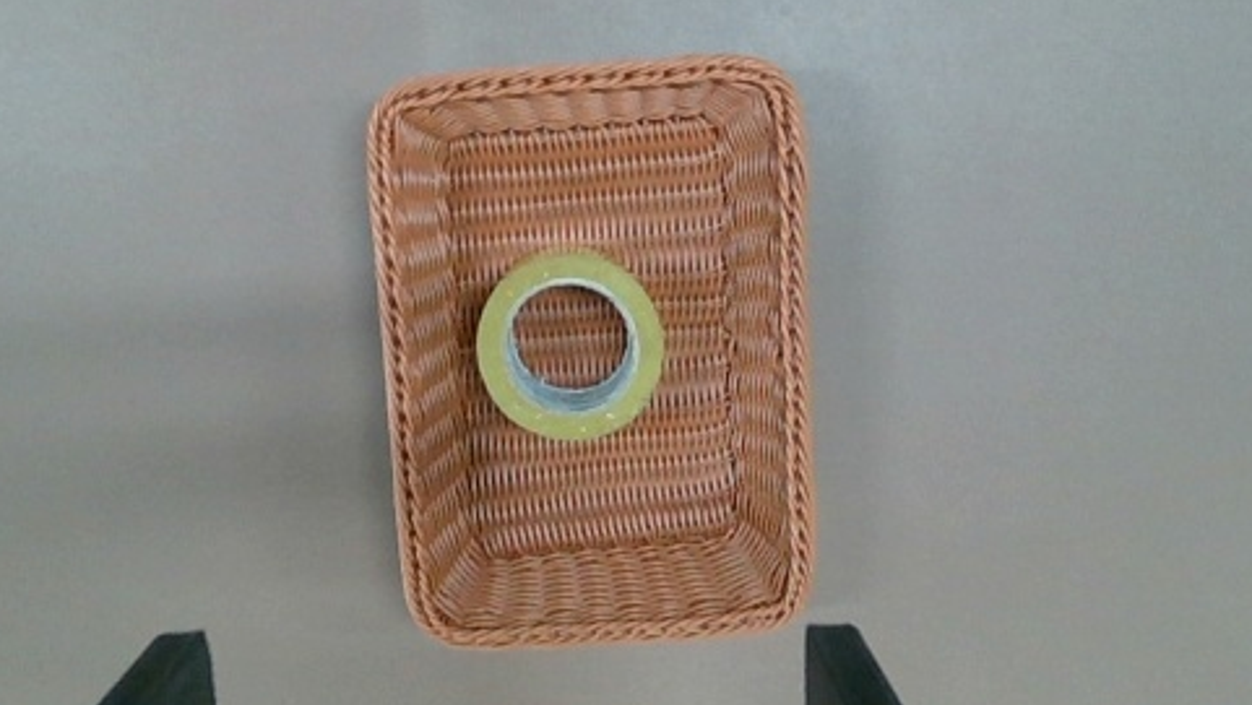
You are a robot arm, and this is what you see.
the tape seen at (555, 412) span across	109 mm
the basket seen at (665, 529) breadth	241 mm
